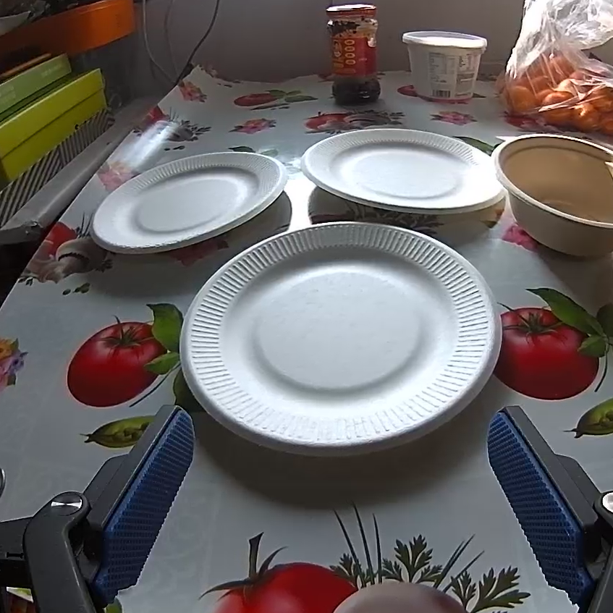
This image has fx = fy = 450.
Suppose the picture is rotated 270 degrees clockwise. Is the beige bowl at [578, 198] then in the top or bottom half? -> top
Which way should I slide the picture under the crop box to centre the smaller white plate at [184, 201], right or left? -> right
